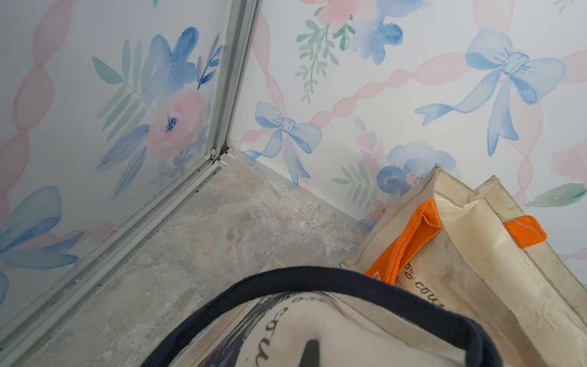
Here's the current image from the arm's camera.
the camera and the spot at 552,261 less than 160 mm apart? no
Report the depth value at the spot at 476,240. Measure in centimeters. Close to 32.0 cm.
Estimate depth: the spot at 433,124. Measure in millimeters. That's 463 mm.
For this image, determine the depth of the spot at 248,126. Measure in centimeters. I'd say 59.1 cm.
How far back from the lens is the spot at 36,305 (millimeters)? It's about 351 mm away.
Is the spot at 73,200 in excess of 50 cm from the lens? no
